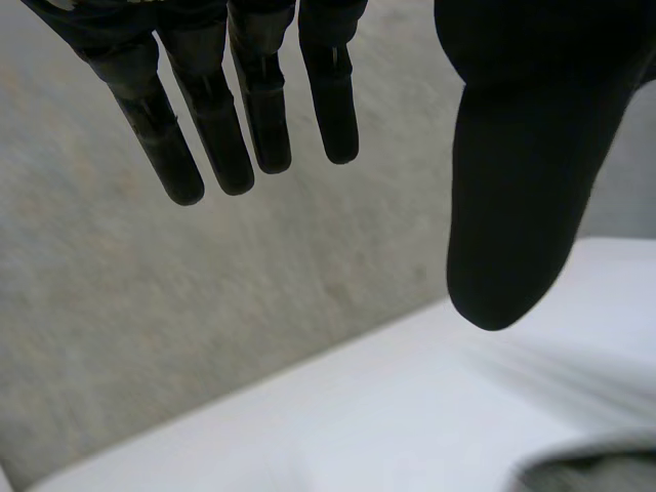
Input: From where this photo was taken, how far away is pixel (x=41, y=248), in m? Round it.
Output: Somewhere near 0.61 metres.
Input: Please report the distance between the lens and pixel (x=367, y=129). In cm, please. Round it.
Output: Pixel (x=367, y=129) sits about 77 centimetres away.
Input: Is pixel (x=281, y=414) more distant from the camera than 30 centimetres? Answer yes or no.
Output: yes
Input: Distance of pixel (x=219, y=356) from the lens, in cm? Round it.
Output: Around 71 centimetres.
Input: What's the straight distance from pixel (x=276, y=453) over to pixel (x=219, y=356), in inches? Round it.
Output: Close to 9 inches.
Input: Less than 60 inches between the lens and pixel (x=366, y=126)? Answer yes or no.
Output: yes
